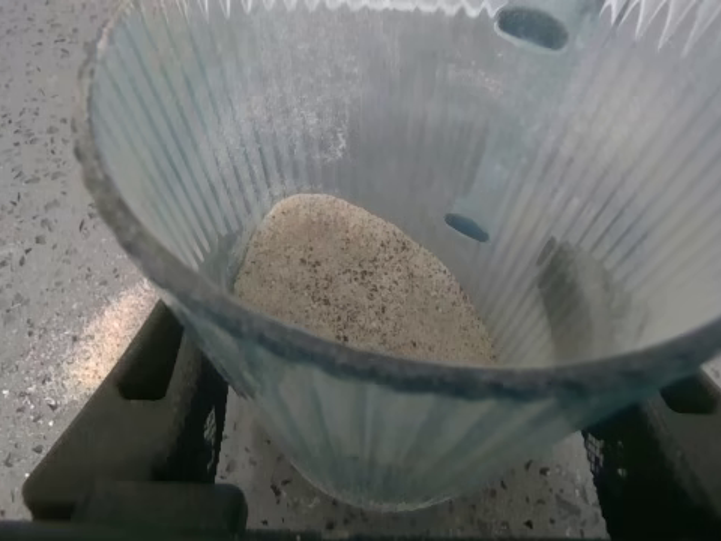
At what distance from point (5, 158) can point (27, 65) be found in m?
0.05

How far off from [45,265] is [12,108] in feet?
0.25

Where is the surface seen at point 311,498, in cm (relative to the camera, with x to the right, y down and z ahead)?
(-1.3, 6.3, 13.4)

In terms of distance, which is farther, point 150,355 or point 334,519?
point 334,519

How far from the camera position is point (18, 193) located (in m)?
0.17

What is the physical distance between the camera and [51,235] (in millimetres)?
164

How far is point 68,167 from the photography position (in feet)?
0.58

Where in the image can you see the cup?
(481, 421)

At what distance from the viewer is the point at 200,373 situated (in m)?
0.08

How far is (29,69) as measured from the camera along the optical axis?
0.653 feet

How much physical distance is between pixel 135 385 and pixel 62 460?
1.5 centimetres

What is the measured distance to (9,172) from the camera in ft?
0.57

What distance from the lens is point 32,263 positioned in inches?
6.22

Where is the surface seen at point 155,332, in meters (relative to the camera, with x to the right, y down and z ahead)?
(-0.037, 0.011, 0.087)

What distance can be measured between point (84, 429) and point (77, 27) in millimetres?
212

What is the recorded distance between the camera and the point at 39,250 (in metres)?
0.16

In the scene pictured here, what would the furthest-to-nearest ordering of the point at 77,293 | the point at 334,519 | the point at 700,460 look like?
the point at 77,293, the point at 334,519, the point at 700,460
